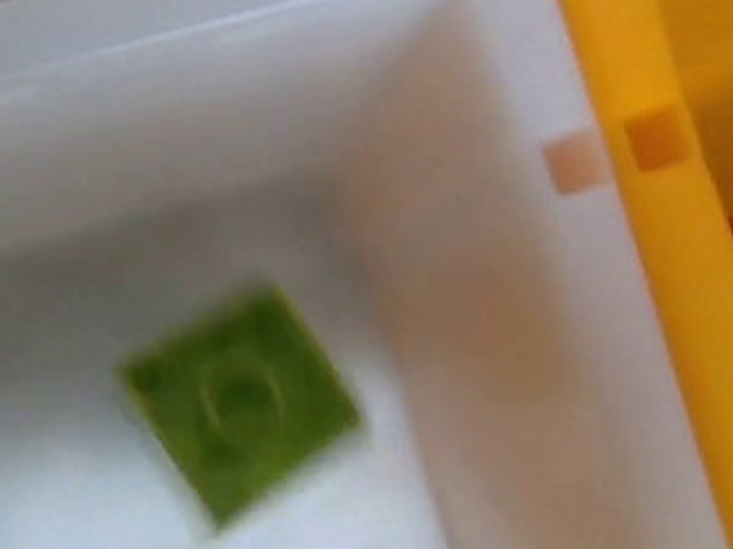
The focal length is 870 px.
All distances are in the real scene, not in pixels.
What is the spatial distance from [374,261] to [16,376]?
72mm

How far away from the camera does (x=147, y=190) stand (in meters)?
0.150

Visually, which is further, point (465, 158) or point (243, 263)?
point (243, 263)

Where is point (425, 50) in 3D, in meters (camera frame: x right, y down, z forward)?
(0.007, -0.029, 0.117)

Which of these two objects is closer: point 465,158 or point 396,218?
point 465,158

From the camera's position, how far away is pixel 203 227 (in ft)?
0.550

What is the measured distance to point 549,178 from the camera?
0.338 ft

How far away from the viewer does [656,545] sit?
10.0 centimetres

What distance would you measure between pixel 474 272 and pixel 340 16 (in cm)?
3.9

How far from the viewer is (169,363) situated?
0.144 meters

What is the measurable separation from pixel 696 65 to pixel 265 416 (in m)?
0.116

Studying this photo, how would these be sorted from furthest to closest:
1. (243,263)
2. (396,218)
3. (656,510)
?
(243,263), (396,218), (656,510)

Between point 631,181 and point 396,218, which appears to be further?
point 396,218

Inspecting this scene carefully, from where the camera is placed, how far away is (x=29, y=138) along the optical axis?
0.352 feet

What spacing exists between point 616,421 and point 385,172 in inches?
2.40

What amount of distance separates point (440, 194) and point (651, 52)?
0.033 m

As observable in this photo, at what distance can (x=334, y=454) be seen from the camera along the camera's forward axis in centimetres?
16.8

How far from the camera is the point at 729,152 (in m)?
0.195

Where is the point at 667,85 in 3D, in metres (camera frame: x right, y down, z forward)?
(0.034, -0.021, 0.106)

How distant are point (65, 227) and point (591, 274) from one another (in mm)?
96

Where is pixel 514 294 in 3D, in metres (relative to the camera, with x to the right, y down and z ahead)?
(0.018, 0.003, 0.114)

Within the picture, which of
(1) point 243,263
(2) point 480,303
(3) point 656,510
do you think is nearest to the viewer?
(3) point 656,510

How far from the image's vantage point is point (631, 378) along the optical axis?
101 millimetres
